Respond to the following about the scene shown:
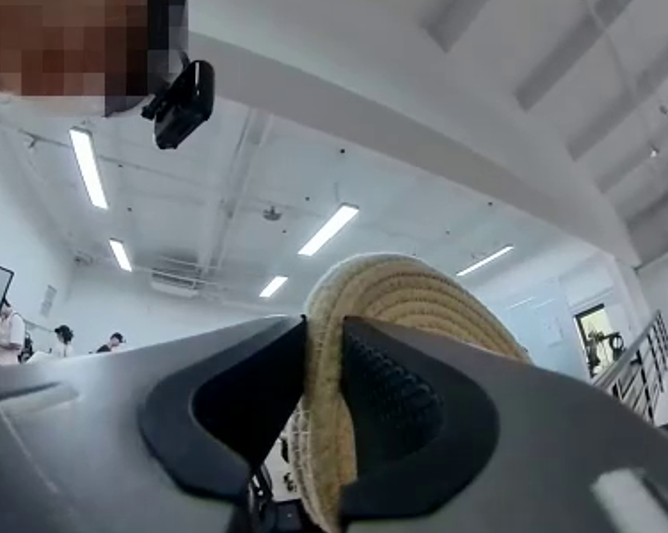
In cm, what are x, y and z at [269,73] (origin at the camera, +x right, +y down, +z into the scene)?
(-21.6, -61.7, 70.6)

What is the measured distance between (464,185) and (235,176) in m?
2.63

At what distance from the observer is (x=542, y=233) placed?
4.67 metres

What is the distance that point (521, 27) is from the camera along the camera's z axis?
63.35 inches

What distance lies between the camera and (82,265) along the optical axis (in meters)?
4.65

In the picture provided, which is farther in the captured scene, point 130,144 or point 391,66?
point 130,144

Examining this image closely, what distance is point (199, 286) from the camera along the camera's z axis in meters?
5.42

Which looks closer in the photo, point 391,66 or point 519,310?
point 391,66

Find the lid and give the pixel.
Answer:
(384,288)

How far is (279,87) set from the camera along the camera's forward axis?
761 mm

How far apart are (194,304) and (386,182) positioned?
476.0 centimetres

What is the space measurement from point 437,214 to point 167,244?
491.4 centimetres

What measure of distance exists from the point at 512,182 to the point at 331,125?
44.48 inches

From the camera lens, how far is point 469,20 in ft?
4.66

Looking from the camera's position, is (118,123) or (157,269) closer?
(118,123)

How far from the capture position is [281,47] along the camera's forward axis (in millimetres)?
701

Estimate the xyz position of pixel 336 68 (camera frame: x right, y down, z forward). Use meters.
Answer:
(0.013, -0.719, 0.804)

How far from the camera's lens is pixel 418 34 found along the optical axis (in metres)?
1.69
